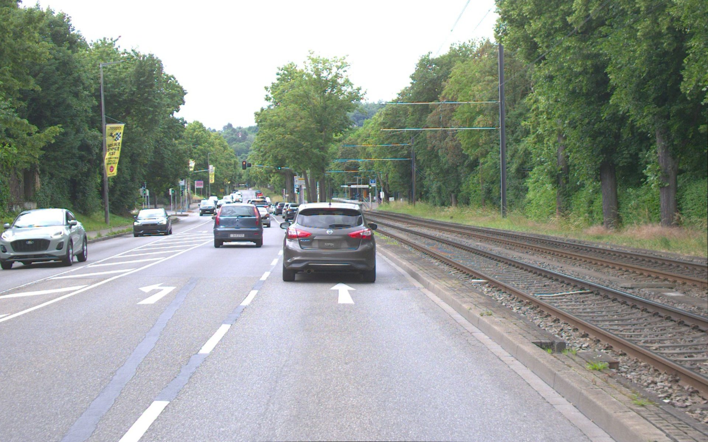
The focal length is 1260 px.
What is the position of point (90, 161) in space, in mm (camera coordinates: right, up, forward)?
(-15149, 3171, 73263)

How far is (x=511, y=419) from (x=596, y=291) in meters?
13.7

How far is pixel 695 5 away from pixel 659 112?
6894mm

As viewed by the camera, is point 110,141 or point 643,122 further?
point 110,141

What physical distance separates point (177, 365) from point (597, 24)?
3904cm

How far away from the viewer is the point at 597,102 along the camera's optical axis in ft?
158

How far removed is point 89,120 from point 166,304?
55.3 meters

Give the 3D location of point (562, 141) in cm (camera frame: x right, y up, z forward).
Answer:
(998, 355, 5996)

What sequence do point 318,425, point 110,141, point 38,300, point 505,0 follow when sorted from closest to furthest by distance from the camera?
point 318,425, point 38,300, point 505,0, point 110,141

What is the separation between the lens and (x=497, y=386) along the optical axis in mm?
10508

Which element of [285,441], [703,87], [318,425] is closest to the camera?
[285,441]

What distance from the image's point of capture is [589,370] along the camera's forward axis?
34.1ft

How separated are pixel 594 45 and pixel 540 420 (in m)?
39.7

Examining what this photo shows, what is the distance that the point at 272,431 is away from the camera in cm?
832

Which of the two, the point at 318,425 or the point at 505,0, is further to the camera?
the point at 505,0

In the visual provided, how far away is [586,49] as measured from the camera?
46.9m

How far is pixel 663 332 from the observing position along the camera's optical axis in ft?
53.0

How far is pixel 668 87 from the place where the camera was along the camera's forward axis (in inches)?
1572

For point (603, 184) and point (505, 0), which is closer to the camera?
point (603, 184)

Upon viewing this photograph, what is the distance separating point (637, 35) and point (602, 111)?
24.3ft

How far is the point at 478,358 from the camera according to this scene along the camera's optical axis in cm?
1231

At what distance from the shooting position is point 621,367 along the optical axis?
37.5ft

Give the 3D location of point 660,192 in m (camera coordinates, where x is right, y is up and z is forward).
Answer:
(11.07, 0.85, 45.22)
